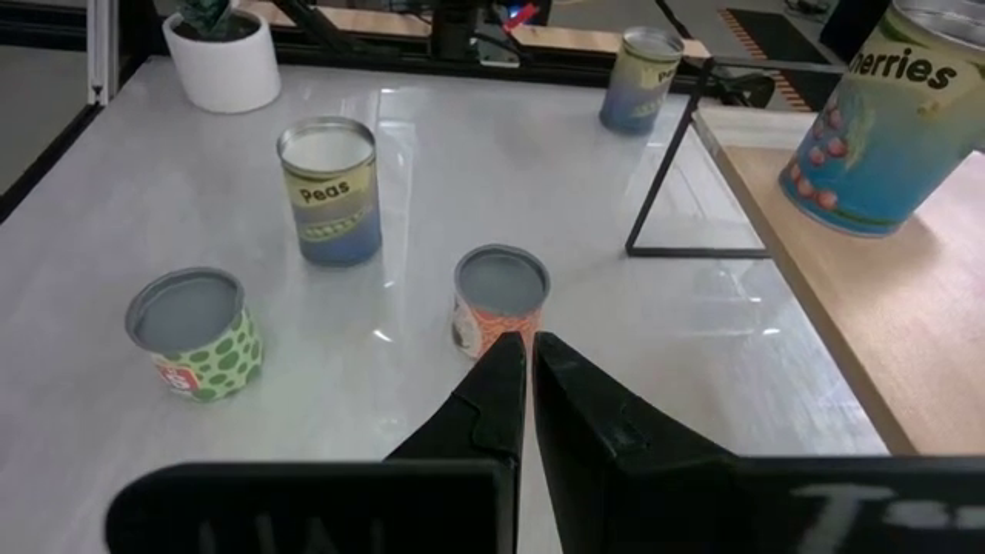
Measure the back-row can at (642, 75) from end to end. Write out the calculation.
Real span ≈ 11.2 cm
Edges: (624, 132), (658, 30)
Span in the image = √((658 − 624)² + (132 − 30)²) = 108 px
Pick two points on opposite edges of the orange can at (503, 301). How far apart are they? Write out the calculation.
Real span ≈ 5.6 cm
Edges: (456, 299), (542, 304)
Span in the image = √((542 − 456)² + (304 − 299)²) = 86 px
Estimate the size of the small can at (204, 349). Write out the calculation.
Real span ≈ 8.2 cm
Edges: (167, 274), (227, 394)
Span in the image = √((227 − 167)² + (394 − 274)²) = 134 px
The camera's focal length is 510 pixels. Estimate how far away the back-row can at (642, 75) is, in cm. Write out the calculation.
Distance from the camera = focal length × real span ÷ span in the image = 510 × 11.2 ÷ 108 = 52.9 cm
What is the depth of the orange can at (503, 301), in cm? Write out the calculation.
Distance from the camera = focal length × real span ÷ span in the image = 510 × 5.6 ÷ 86 = 33.2 cm
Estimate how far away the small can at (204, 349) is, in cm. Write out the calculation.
Distance from the camera = focal length × real span ÷ span in the image = 510 × 8.2 ÷ 134 = 31.2 cm
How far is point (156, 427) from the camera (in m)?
0.303
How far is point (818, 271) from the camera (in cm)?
24.7
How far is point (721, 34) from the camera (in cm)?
293.8
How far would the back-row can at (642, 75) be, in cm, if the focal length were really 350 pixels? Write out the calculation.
Distance from the camera = focal length × real span ÷ span in the image = 350 × 11.2 ÷ 108 = 36.3 cm
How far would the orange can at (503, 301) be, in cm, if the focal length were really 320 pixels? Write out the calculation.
Distance from the camera = focal length × real span ÷ span in the image = 320 × 5.6 ÷ 86 = 20.8 cm
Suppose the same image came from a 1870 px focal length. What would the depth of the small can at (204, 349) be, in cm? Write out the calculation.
Distance from the camera = focal length × real span ÷ span in the image = 1870 × 8.2 ÷ 134 = 114.4 cm
